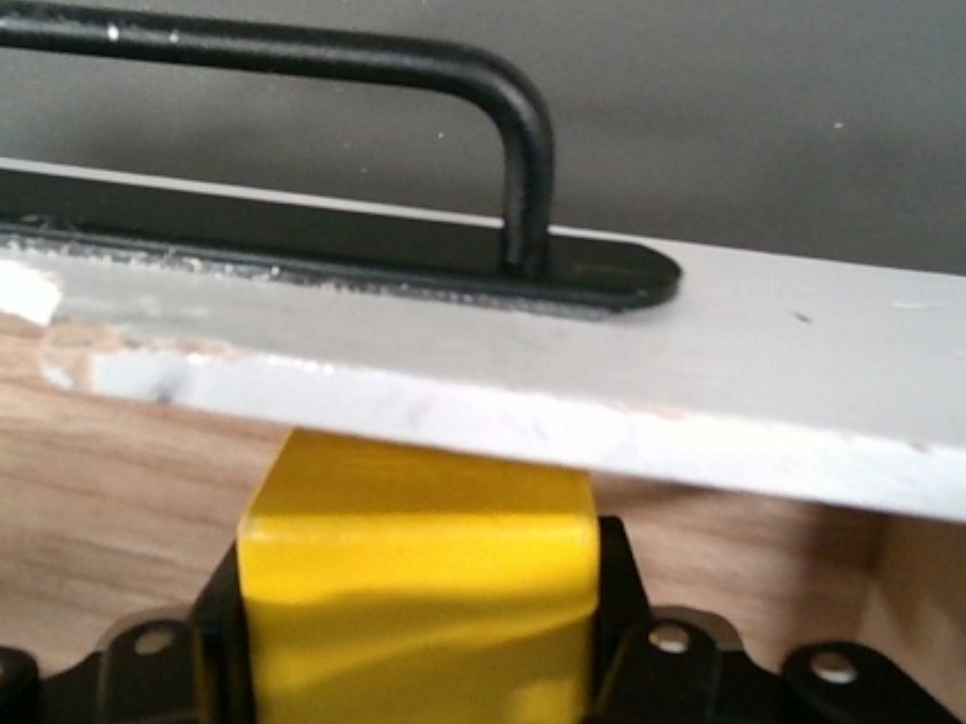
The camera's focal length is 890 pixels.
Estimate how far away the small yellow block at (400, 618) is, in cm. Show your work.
Actual size ≈ 4.8 cm
Endpoints: (247, 618), (590, 618)
Size in pixels = 590 - 247 = 343 px
Depth = focal length * actual size / size in pixels = 890 * 4.8 / 343 = 12.5 cm
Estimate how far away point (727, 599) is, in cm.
18.2
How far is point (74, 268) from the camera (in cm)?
12.0
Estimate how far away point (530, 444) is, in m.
0.10
